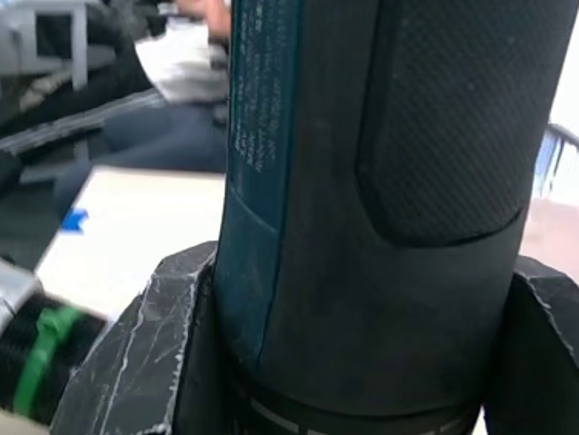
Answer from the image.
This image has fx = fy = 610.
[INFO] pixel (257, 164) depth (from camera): 6.4 cm
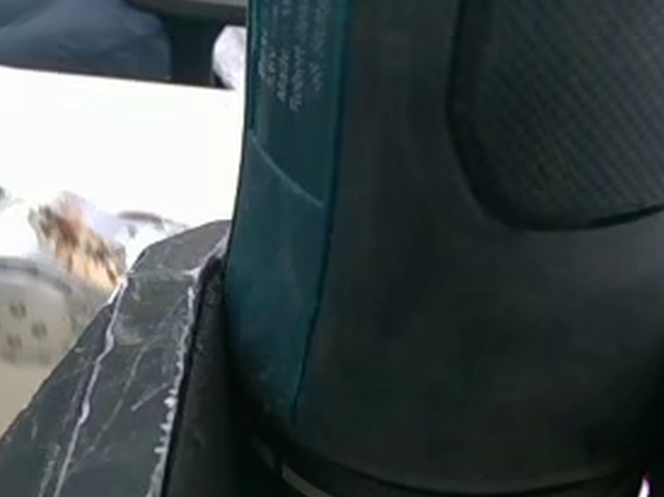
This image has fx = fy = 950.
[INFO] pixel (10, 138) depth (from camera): 59.8 cm
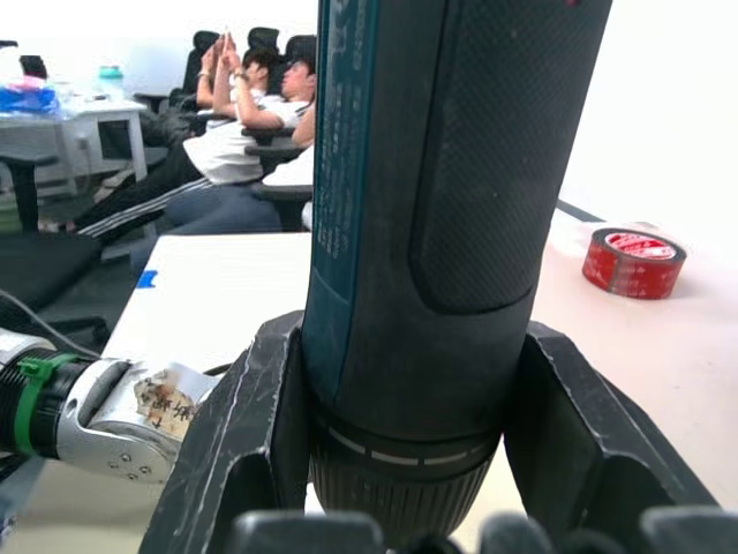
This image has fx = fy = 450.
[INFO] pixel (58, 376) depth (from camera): 23.7 cm
